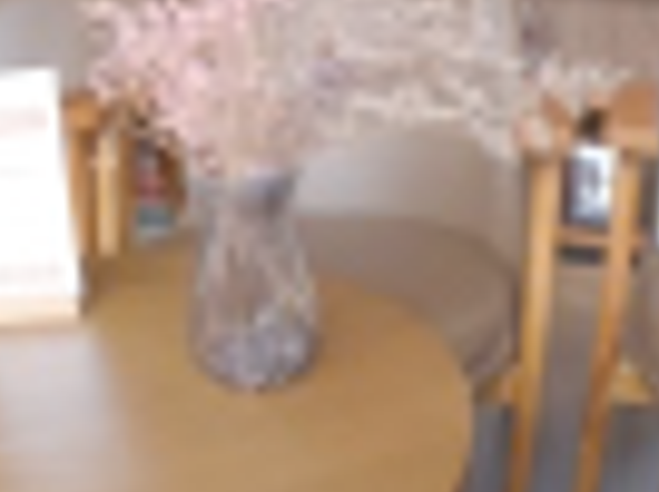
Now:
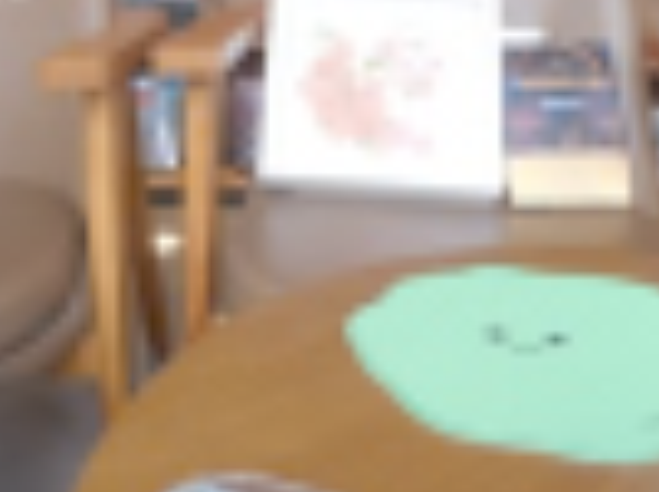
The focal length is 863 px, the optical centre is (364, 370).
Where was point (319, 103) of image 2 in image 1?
out of view
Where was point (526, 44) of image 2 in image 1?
out of view
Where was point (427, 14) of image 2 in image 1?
out of view
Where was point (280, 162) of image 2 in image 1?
out of view
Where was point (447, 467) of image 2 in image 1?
out of view
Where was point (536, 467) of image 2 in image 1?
out of view
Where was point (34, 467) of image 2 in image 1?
hidden
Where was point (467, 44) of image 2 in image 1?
out of view
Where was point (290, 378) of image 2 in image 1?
out of view
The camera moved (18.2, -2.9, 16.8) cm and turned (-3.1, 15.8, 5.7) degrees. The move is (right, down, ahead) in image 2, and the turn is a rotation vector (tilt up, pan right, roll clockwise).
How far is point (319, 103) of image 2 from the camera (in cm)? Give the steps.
Match in image 1: out of view, so can't triangulate
Depth ≈ 100.8 cm
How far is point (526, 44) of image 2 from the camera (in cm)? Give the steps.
Match in image 1: out of view, so can't triangulate
Depth ≈ 103.5 cm
